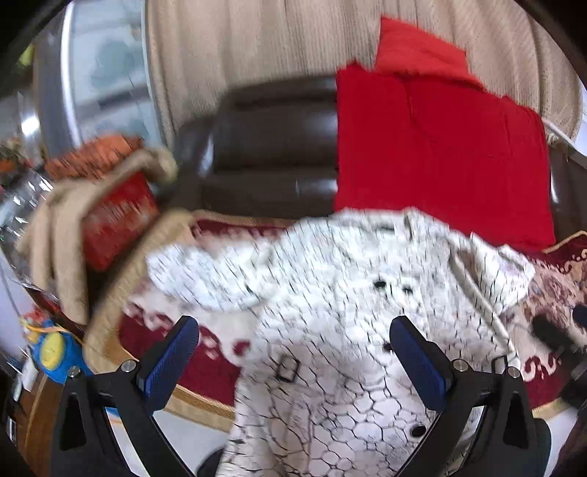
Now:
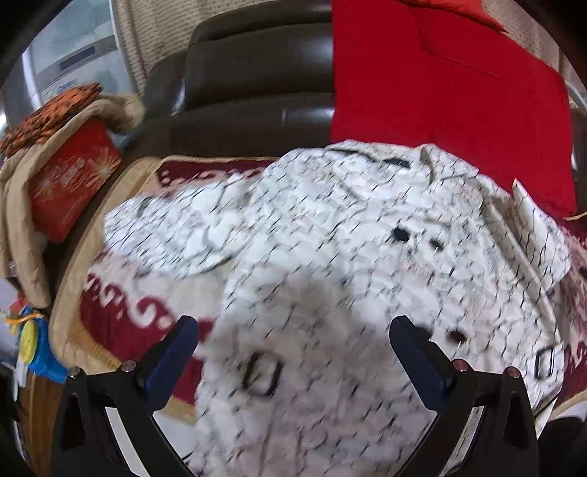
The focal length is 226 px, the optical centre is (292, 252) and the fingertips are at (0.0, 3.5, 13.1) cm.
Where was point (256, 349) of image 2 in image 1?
[282, 355]
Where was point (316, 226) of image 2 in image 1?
[322, 279]
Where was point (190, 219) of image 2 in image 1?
[233, 271]
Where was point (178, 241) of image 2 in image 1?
[223, 287]
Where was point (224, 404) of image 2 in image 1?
[260, 388]
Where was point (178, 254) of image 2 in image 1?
[223, 296]
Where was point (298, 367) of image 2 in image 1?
[309, 365]
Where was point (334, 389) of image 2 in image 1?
[331, 380]
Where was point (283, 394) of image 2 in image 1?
[300, 381]
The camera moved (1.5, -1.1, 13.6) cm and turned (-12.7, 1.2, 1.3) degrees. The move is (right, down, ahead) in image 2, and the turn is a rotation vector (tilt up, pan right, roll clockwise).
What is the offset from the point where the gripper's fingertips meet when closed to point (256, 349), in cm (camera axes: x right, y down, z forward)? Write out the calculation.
Same point in image 1: (282, 355)
Lens distortion: small
With the camera's turn undone = (282, 355) rotated by (12.7, -1.2, -1.3) degrees = (280, 300)
Disparity in y = 300 - 349 = -49 px
Pixels from centre = 300 - 252 = 48 px
Depth = (focal length * move down - pixels from centre * move ahead) / disparity = (226 * (-1.1) - 48 * 13.6) / (-49) = (-248.6 - 652.8) / (-49) = -901.4 / (-49) = 18.4 cm
Right of the camera: about -3.2 cm
Down from the camera: about 8.5 cm
Offset = (right, down, depth) - fingertips = (-3.2, 8.5, 18.4) - (0.0, 3.5, 13.1) = (-3.2, 5.0, 5.3) cm
Is that point where the fingertips would close? no
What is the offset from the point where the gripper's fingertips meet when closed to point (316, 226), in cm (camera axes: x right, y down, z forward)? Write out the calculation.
Same point in image 1: (322, 279)
Lens distortion: small
With the camera's turn undone = (322, 279) rotated by (12.7, -1.2, -1.3) degrees = (317, 228)
Disparity in y = 228 - 226 = 2 px, too small to triangulate
Depth: about 29.4 cm
Right of the camera = (x - centre x) * depth / focal length = (316 - 292) * 29.4 / 226 = 3.1 cm
Down from the camera = (y - centre y) * depth / focal length = (226 - 252) * 29.4 / 226 = -3.4 cm
Offset = (right, down, depth) - fingertips = (3.1, -3.4, 29.4) - (0.0, 3.5, 13.1) = (3.1, -6.9, 16.3) cm
Is that point where the fingertips would close? no
